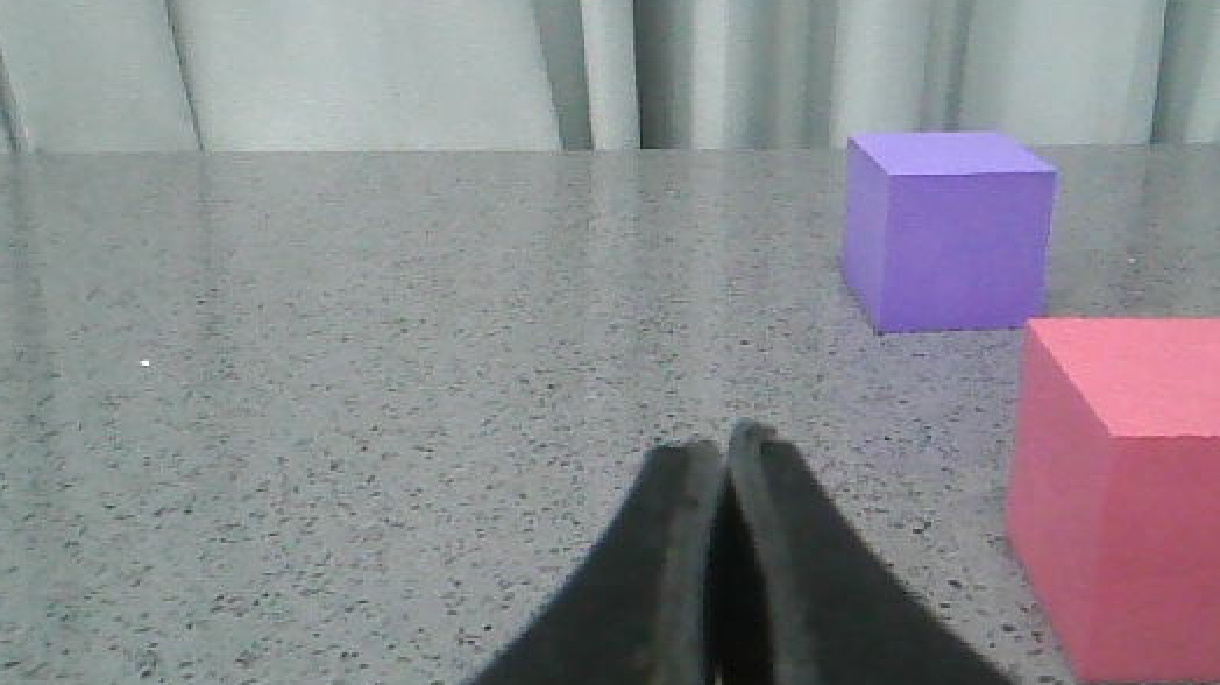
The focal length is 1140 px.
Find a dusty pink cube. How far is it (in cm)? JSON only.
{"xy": [1207, 492], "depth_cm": 22.6}
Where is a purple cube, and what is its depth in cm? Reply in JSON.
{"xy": [946, 210], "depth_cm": 39.9}
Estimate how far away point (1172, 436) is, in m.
0.222
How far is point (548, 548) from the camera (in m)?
0.284
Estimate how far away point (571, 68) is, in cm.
65.7
